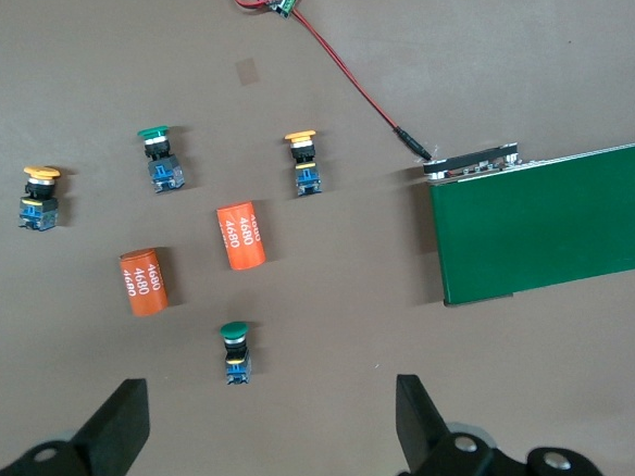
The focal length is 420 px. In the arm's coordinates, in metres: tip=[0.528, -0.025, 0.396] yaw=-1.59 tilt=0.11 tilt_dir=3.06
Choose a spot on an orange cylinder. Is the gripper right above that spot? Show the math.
Orange cylinder: pixel (244, 245)
Where the gripper would land: (295, 213)
Offset right in the picture ≈ -0.063 m
Offset up in the picture ≈ -0.031 m
Picture right, in the arm's axes = (cos(yaw), sin(yaw)) = (cos(-1.59), sin(-1.59)) = (-0.019, -1.000)
Picture up, in the arm's axes = (-sin(yaw), cos(yaw)) = (1.000, -0.019)
Move = offset right * picture right + offset up * picture up = -0.063 * (-0.019, -1.000) + (-0.031) * (1.000, -0.019) = (-0.030, 0.064) m
Goal = tip + move = (0.528, -0.025) + (-0.030, 0.064) = (0.498, 0.039) m
Length of the move = sqrt((-0.030)^2 + 0.064^2) = 0.071 m
Lined up (within 0.02 m)? 0.071 >= 0.02, so no
